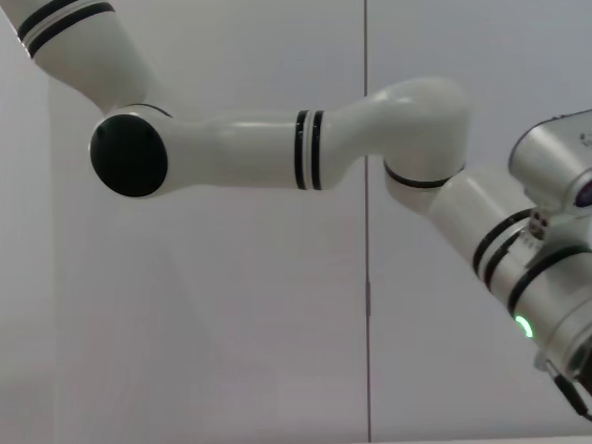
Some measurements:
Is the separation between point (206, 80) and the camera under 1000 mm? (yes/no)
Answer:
Yes
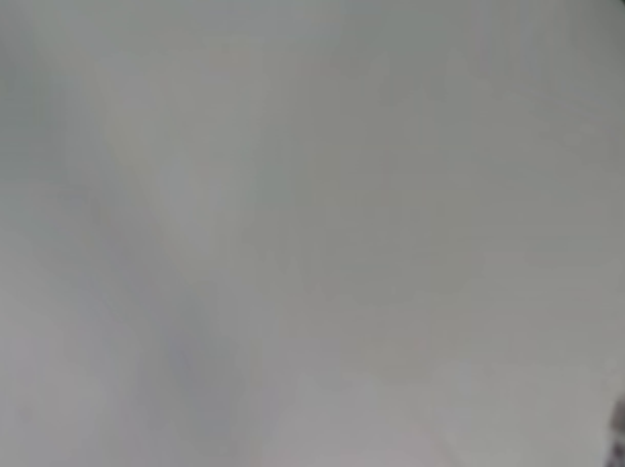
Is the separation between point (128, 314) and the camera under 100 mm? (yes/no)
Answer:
No
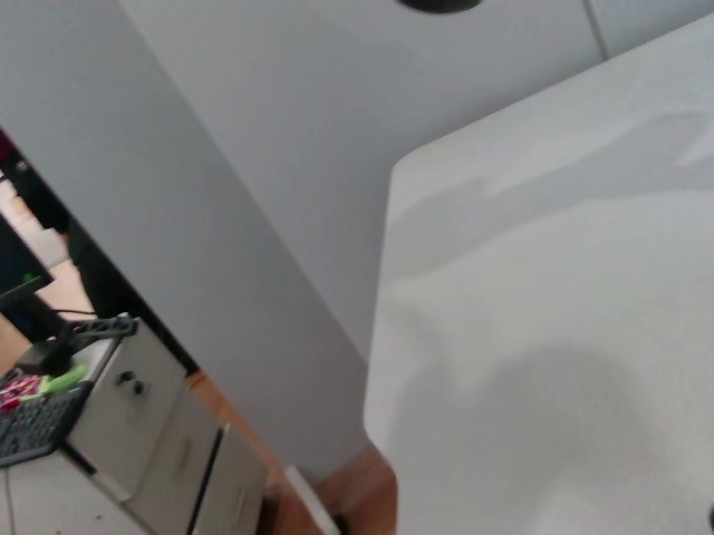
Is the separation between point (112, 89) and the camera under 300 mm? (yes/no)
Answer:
No
